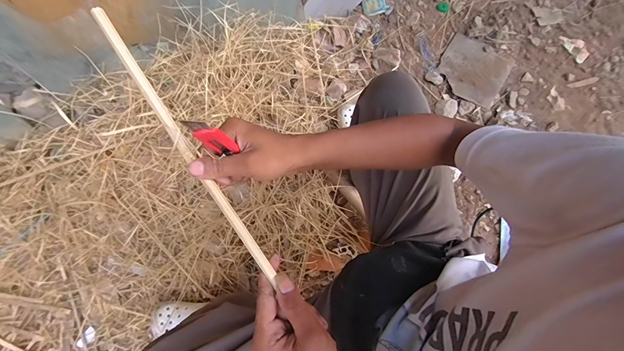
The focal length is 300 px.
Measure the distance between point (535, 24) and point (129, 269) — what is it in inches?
59.24

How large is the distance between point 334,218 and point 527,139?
590 millimetres

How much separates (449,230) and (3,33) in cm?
117.3

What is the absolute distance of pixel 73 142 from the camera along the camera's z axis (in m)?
0.878

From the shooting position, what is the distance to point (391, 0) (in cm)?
102.5

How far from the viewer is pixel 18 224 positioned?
2.760 ft

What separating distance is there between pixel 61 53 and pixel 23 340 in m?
0.796

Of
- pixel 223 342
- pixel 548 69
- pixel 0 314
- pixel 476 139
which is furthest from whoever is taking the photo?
pixel 548 69

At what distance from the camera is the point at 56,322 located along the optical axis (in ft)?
2.653

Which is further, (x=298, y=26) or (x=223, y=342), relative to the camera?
(x=298, y=26)

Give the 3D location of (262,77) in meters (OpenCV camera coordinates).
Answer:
(-0.151, -0.301, 0.913)

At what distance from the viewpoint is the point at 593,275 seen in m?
0.218

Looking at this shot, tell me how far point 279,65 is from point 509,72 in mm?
754

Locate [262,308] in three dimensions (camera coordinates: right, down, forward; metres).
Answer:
(-0.047, 0.125, 0.278)

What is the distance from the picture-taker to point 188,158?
29.6 centimetres

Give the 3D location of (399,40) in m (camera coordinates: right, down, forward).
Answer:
(0.296, -0.459, 1.006)

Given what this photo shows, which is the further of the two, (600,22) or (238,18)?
(600,22)

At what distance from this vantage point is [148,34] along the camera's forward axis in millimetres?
928

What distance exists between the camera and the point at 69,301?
2.691 feet

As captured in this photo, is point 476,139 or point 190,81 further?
point 190,81

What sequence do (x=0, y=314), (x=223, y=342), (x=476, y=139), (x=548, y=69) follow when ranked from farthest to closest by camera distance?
(x=548, y=69) > (x=0, y=314) > (x=223, y=342) > (x=476, y=139)

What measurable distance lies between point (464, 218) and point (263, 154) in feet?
2.579

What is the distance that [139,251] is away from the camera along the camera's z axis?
83.6 centimetres
